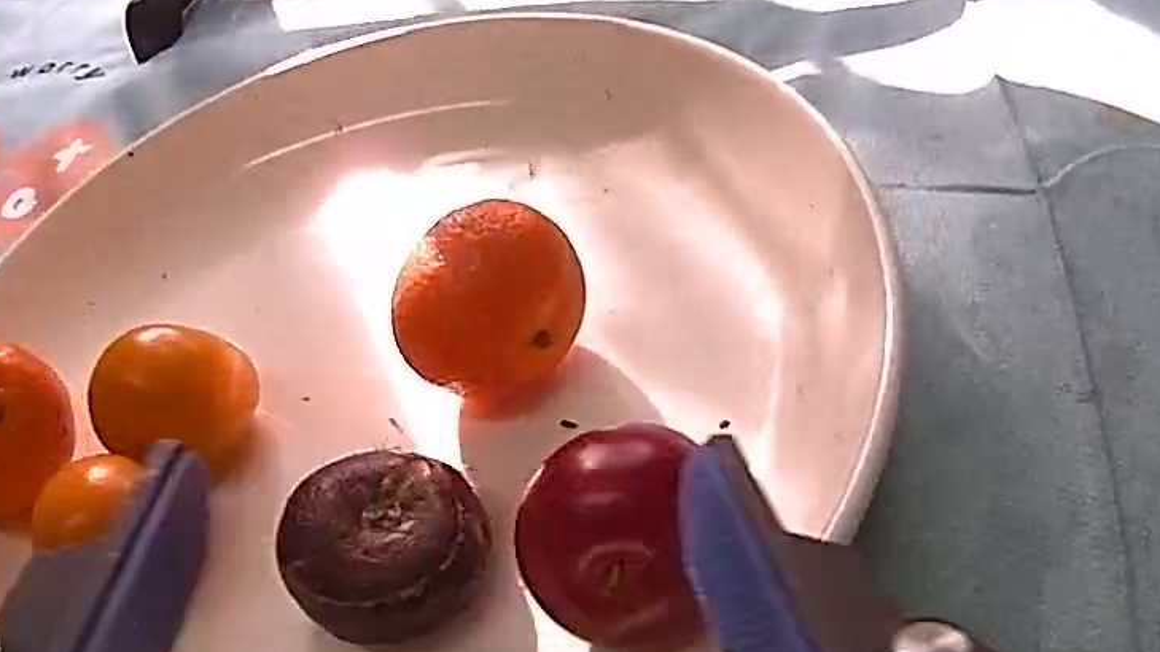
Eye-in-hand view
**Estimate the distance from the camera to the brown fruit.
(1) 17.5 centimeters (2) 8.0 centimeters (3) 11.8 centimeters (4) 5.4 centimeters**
(1)

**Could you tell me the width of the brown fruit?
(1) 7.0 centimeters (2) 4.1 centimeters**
(2)

